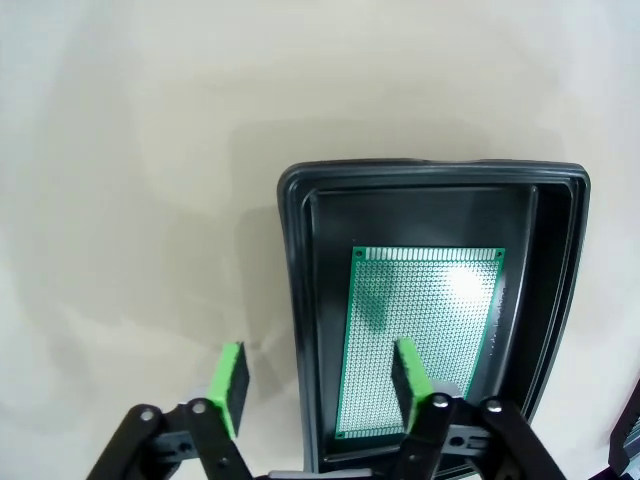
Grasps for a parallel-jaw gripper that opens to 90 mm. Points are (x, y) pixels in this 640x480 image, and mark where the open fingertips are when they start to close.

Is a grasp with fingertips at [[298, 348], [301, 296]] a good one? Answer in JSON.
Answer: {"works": false, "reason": "too_narrow"}

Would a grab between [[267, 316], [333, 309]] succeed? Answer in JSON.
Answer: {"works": true}

